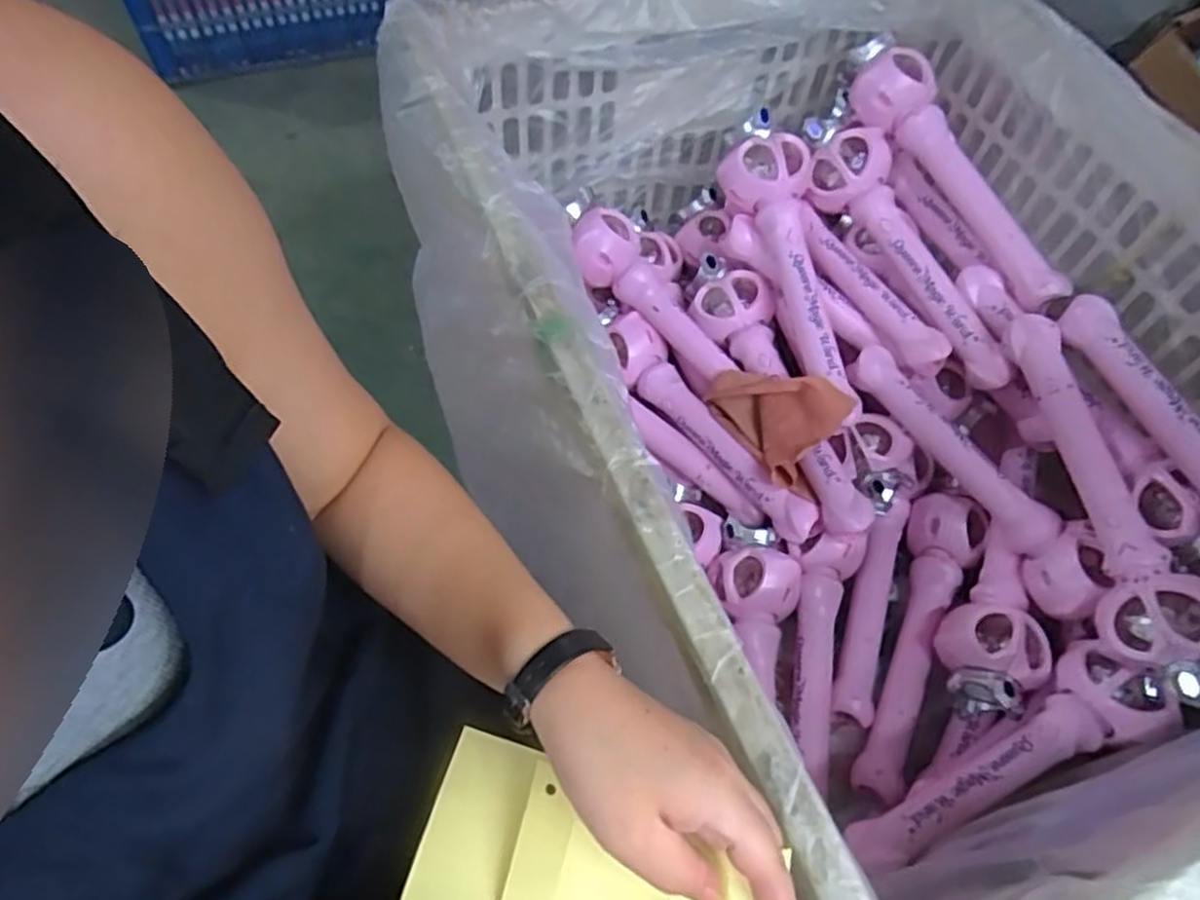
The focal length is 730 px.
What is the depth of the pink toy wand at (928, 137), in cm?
81.5
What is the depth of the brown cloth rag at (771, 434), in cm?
78.7
